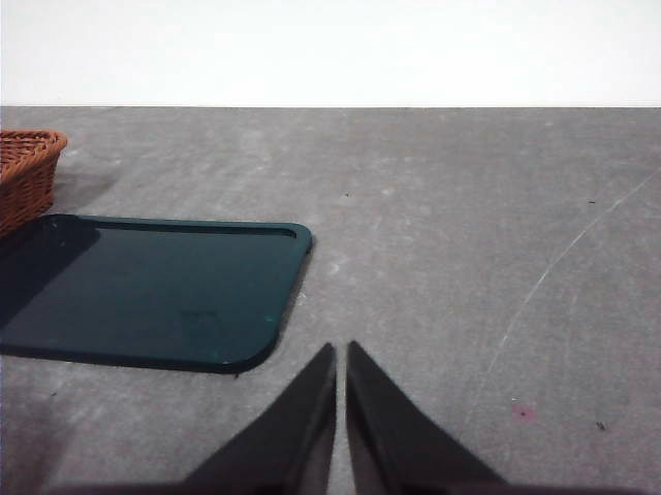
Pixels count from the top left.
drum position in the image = no drum visible
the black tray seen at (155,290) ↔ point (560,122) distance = 0.539 metres
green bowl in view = no
